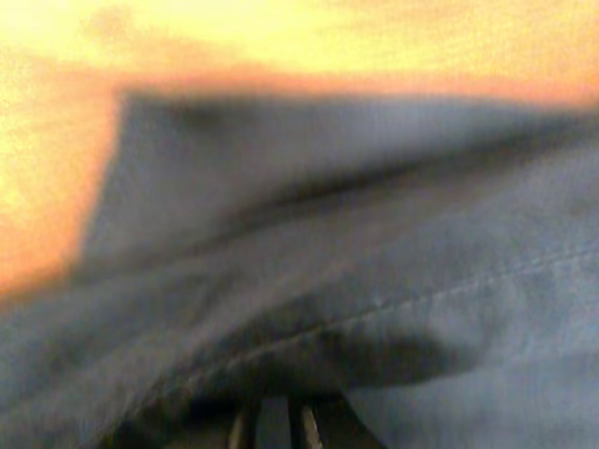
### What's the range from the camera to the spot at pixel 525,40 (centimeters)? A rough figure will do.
Approximately 20 cm.

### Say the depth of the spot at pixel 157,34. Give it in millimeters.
The spot at pixel 157,34 sits about 189 mm away.

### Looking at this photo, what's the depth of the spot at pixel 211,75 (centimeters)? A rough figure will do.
The spot at pixel 211,75 sits about 18 cm away.

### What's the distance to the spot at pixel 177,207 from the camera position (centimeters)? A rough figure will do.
15 cm or so.

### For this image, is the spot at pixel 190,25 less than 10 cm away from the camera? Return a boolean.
False

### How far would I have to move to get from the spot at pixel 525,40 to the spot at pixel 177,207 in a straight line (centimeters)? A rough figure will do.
That's roughly 18 cm.

